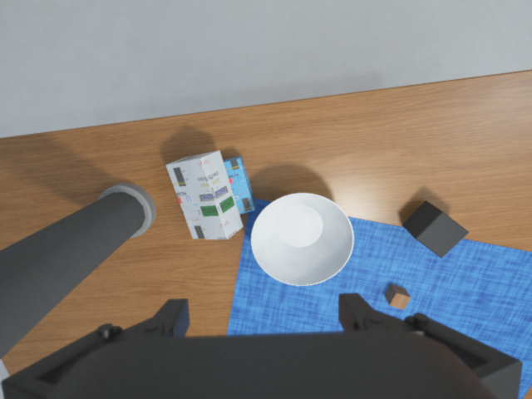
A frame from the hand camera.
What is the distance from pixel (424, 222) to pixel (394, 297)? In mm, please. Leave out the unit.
142
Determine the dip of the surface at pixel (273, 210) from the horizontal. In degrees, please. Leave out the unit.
54
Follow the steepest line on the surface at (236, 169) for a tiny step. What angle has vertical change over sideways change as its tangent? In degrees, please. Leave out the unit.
0
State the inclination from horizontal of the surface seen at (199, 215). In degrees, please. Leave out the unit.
27
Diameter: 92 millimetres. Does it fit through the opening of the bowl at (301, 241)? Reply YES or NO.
YES
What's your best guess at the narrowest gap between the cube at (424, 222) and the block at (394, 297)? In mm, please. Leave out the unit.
89
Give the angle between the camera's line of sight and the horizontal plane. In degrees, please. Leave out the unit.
72
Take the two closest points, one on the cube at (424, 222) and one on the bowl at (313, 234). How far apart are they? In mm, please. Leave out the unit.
90
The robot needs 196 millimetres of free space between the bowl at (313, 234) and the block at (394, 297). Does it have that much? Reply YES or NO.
NO
